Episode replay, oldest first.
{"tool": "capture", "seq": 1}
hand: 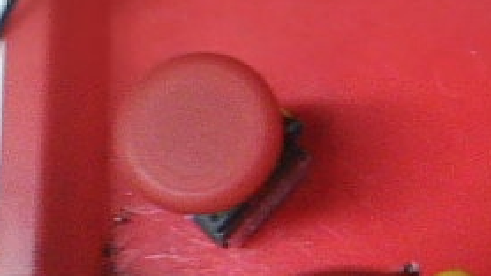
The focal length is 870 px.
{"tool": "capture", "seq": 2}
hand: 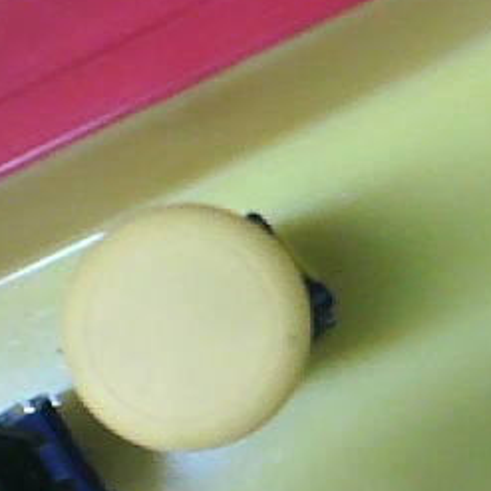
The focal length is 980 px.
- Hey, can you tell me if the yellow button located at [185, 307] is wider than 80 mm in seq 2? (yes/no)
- No.
